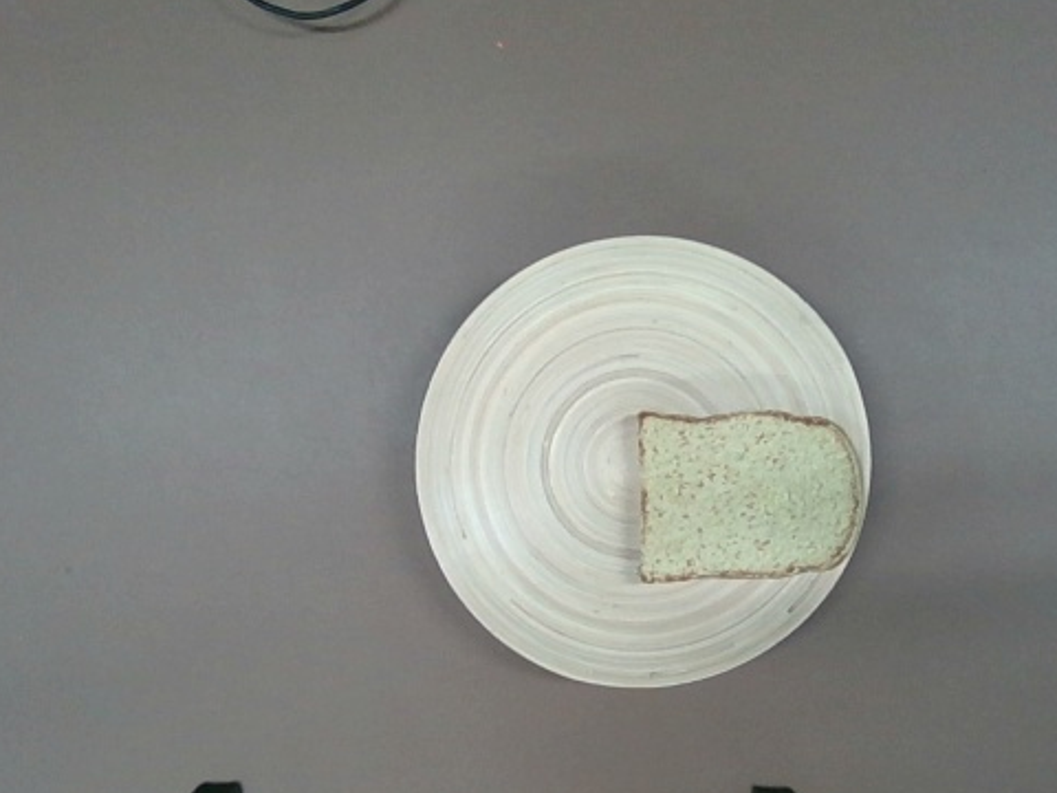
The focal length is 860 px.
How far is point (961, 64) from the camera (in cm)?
57.1
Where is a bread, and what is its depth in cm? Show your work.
Pixel: (752, 494)
Opposite edges: (642, 497), (862, 494)
Apparent size = sqrt((862 - 642)^2 + (497 - 494)^2) = 220 px
Physical size: about 14.3 cm
Depth = focal length * physical size / apparent size = 860 * 14.3 / 220 = 55.9 cm
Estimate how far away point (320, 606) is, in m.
0.626
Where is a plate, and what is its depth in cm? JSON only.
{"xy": [624, 327], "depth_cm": 57.9}
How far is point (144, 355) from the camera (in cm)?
61.1
